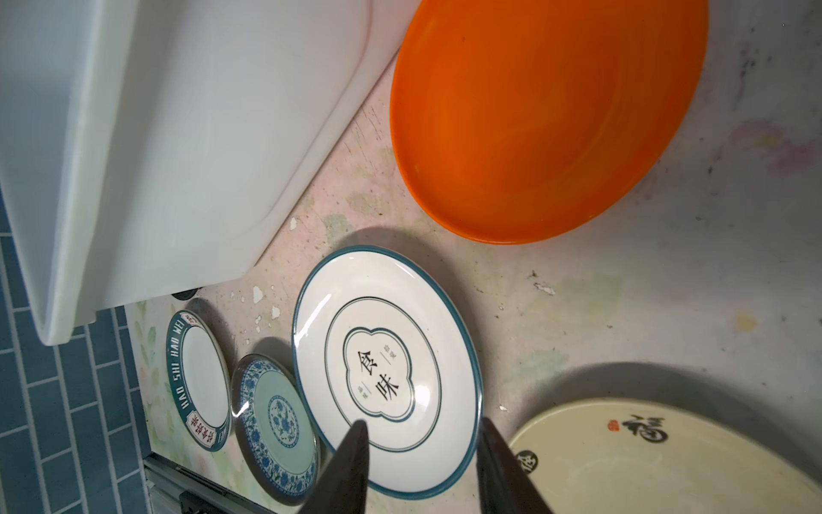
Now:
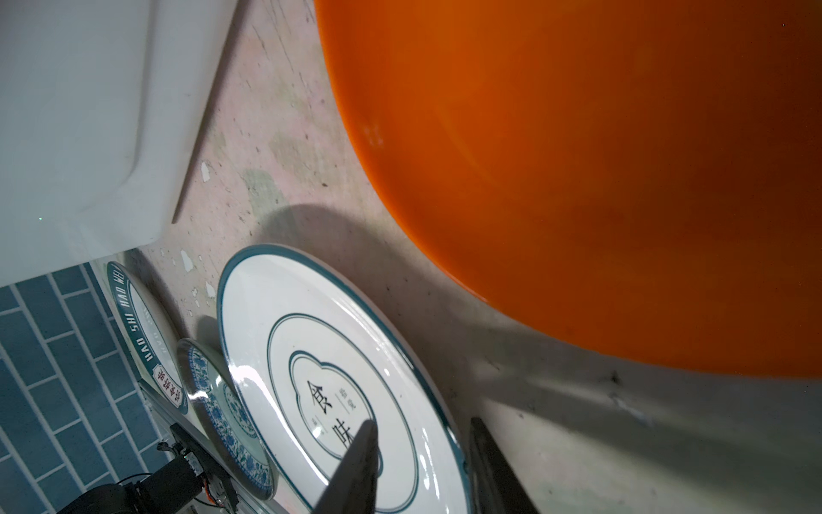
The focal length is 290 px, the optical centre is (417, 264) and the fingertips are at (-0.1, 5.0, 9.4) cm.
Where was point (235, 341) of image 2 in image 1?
[303, 335]
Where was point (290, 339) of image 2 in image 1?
[348, 321]
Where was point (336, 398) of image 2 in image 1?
[380, 356]
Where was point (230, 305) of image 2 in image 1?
[307, 303]
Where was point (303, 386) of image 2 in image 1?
[353, 359]
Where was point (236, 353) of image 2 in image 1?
[302, 345]
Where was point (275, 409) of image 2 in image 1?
[327, 390]
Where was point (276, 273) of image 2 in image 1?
[350, 264]
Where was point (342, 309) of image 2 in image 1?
[394, 277]
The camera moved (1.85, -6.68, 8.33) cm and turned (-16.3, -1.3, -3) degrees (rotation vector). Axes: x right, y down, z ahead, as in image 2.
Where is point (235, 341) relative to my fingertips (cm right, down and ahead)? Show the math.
In image 1: (303, 335)
Lens distortion: small
Corrected for the turn = (303, 335) rotated by (16.3, 1.3, 3) degrees = (312, 245)
Disparity in y = 245 − 341 = -96 px
Pixels from centre = 245 − 264 = -19 px
Depth = (focal length × move down − pixels from centre × move ahead) / disparity = (290 × (-6.68) − (-19) × 8.33) / (-96) = (-1937.2 − (-158.27)) / (-96) = -1778.93 / (-96) = 18.5 cm
Right of the camera ≈ -11.7 cm
Down from the camera ≈ 4.6 cm
Offset = (right, down, depth) − fingertips = (-11.7, 4.6, 18.5) − (-0.1, 5.0, 9.4) = (-11.6, -0.4, 9.1) cm
Is that point where the fingertips would close? no
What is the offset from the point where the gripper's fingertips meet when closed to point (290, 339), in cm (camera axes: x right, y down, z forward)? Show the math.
In image 1: (348, 321)
Lens distortion: small
Corrected for the turn = (348, 321) rotated by (16.3, 1.3, 3) degrees = (355, 234)
Disparity in y = 234 − 339 = -105 px
Pixels from centre = 234 − 264 = -30 px
Depth = (focal length × move down − pixels from centre × move ahead) / disparity = (290 × (-6.68) − (-30) × 8.33) / (-105) = (-1937.2 − (-249.9)) / (-105) = -1687.3 / (-105) = 16.1 cm
Right of the camera ≈ -7.1 cm
Down from the camera ≈ 3.9 cm
Offset = (right, down, depth) − fingertips = (-7.1, 3.9, 16.1) − (-0.1, 5.0, 9.4) = (-7.0, -1.1, 6.7) cm
Is that point where the fingertips would close? no
